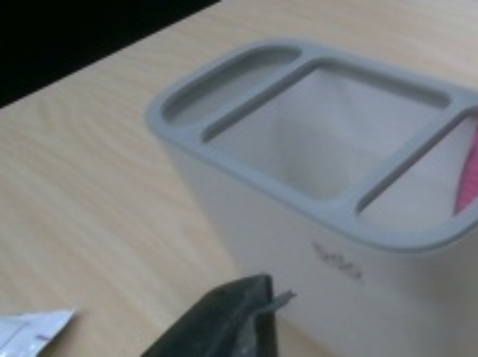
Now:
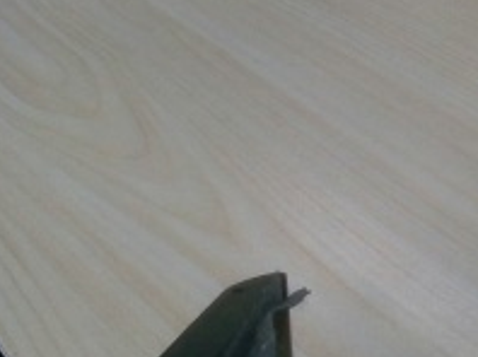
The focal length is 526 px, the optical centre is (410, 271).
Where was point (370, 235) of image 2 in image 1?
out of view
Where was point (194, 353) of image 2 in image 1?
on the gripper
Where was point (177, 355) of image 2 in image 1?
on the gripper
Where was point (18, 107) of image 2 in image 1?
out of view
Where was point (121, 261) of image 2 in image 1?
out of view
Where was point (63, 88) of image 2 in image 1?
out of view
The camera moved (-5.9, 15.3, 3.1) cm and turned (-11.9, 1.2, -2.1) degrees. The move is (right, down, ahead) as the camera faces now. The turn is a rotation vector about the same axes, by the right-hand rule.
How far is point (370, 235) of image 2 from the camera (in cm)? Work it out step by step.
Same point in image 1: out of view, so can't triangulate
Depth ~ 14.8 cm
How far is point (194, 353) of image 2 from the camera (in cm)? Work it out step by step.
Same point in image 1: it moves with the camera, so can't triangulate
Depth ~ 7.0 cm
